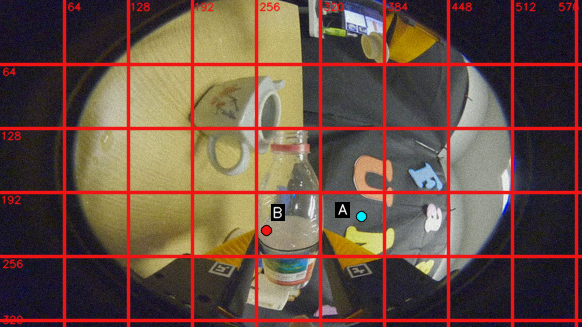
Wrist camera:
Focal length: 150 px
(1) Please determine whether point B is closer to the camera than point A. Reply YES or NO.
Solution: YES
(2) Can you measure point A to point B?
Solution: Roughly 27.2 inches
